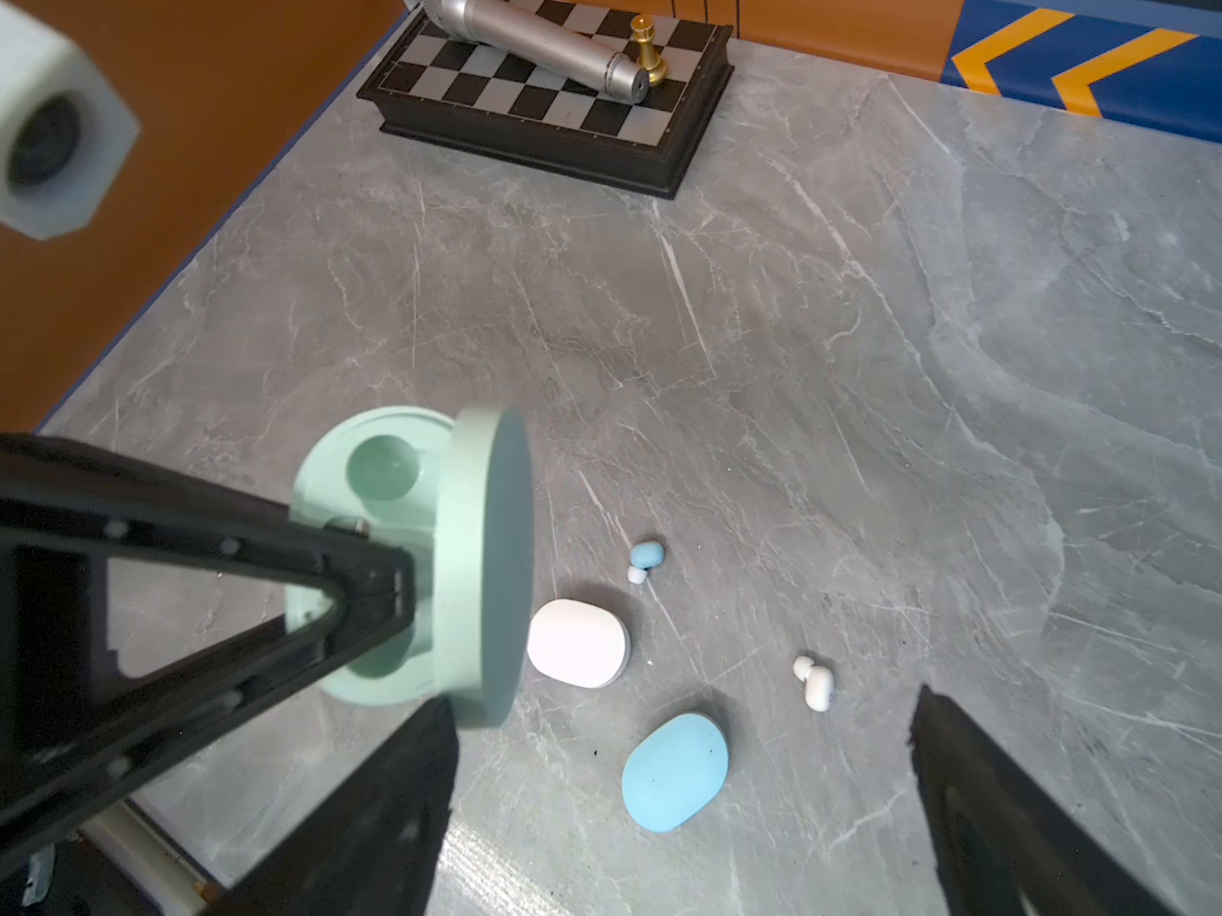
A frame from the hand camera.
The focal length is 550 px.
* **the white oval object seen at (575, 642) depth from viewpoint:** 31.6cm.
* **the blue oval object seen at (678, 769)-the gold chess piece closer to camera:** The blue oval object.
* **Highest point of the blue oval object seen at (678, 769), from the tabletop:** 2.6cm.
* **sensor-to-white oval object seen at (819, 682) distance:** 30.4cm.
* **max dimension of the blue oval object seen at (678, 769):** 5.9cm.
